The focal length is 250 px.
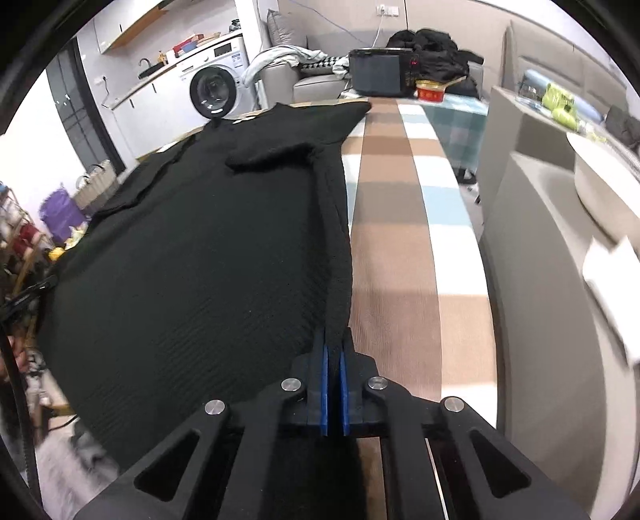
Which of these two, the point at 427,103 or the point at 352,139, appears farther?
the point at 427,103

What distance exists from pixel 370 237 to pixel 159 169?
42.4cm

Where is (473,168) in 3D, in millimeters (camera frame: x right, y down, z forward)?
(570, -432, 785)

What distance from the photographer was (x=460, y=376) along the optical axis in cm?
11.4

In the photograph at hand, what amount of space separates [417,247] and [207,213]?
0.209m

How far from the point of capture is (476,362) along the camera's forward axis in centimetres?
11.7

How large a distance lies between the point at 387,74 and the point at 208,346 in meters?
0.931

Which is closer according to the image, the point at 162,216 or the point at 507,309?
the point at 507,309

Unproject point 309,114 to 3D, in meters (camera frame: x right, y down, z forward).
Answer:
(-0.035, -0.277, 0.351)

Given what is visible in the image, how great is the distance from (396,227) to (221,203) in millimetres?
183

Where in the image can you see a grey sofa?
(539, 223)

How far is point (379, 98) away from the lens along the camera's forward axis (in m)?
0.438

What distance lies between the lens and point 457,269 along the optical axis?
15.5cm

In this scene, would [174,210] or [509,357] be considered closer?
[509,357]

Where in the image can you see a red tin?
(430, 90)

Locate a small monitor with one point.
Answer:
(378, 72)

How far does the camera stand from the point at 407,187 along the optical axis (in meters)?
0.217

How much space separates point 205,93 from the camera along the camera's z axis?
1317 millimetres

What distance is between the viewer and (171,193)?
0.282 meters

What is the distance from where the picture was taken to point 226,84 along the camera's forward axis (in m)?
1.230
